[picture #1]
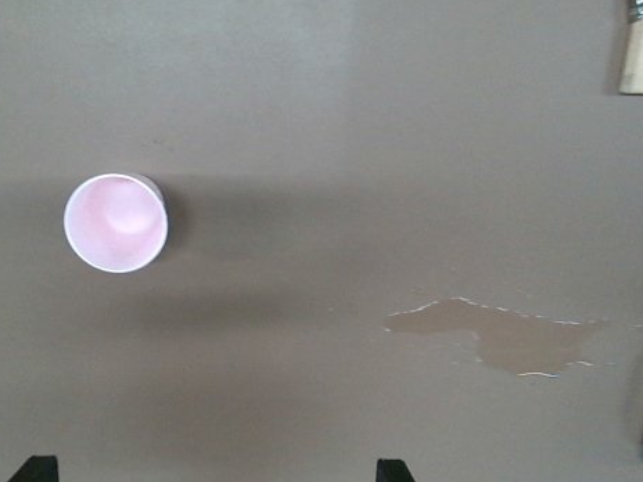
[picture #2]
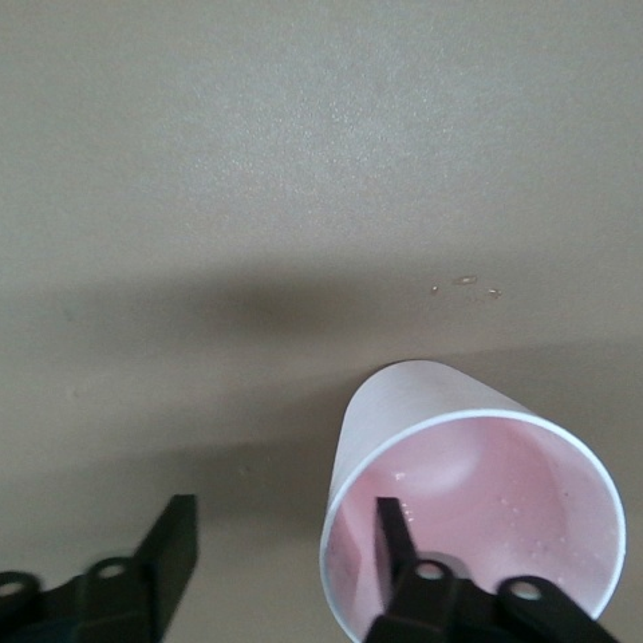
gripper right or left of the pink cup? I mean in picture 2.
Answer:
left
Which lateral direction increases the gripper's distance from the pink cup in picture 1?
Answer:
right
